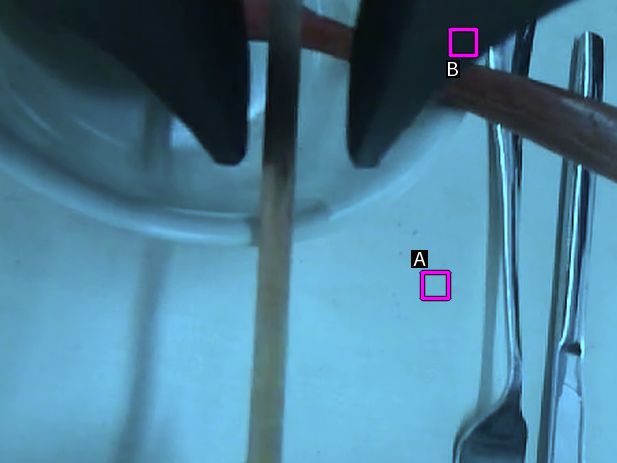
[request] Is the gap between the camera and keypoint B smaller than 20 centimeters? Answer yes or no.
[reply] yes
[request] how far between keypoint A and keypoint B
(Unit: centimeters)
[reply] 13.4 centimeters
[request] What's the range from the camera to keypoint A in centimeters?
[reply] 20.3 centimeters
